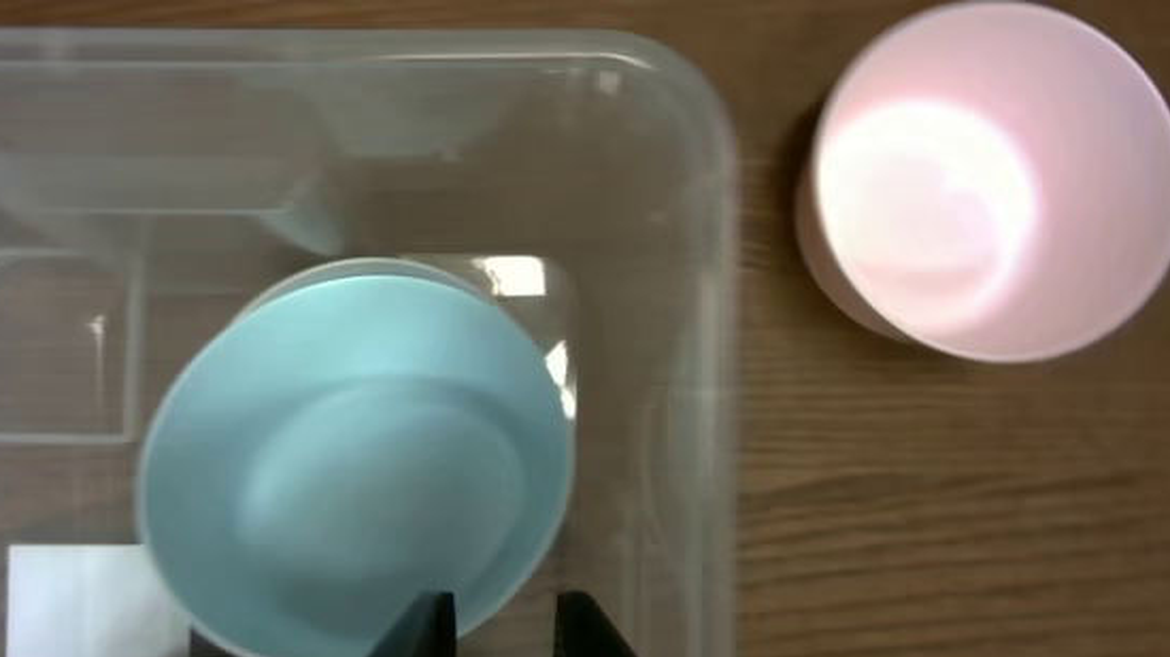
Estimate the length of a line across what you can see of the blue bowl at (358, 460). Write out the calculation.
Actual size ≈ 12.6 cm
Opposite edges: (142, 540), (558, 401)
Apparent size = √((558 - 142)² + (540 - 401)²) = 439 px
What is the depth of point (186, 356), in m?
0.268
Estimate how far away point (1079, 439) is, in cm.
26.6
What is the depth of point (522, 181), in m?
0.200
